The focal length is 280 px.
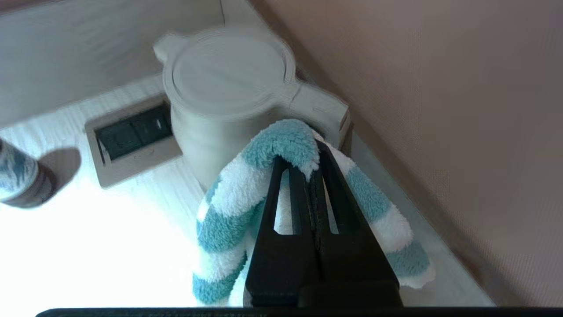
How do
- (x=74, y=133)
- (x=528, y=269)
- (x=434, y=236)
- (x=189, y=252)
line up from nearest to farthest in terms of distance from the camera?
(x=528, y=269)
(x=434, y=236)
(x=189, y=252)
(x=74, y=133)

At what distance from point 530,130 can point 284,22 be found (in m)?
0.251

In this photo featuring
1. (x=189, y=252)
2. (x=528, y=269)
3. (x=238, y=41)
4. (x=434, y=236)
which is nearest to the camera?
(x=528, y=269)

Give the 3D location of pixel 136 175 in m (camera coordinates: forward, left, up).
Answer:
(0.404, 0.206, -0.022)

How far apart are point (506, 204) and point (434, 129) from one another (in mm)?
63

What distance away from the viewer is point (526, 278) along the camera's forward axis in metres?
0.184

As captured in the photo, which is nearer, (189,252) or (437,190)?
(437,190)

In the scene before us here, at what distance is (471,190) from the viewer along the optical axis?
191mm

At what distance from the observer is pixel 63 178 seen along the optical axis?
0.402 meters

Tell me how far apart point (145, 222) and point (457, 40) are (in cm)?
38.0

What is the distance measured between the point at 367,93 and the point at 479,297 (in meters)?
0.174

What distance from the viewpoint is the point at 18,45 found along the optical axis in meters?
0.368

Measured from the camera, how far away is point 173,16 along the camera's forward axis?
433 millimetres

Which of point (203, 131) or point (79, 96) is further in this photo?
point (79, 96)

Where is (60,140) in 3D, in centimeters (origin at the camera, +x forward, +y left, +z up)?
(43.3, 33.9, 3.0)

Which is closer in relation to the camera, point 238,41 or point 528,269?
point 528,269

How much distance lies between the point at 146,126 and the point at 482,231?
1.395 ft

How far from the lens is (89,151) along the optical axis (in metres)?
0.423

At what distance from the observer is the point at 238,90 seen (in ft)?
0.769

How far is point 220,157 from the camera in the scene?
10.56 inches

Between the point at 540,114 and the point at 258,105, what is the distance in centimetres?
17.3

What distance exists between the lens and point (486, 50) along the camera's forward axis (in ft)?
0.474

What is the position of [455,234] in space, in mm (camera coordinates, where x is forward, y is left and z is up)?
(213, -132, -56)
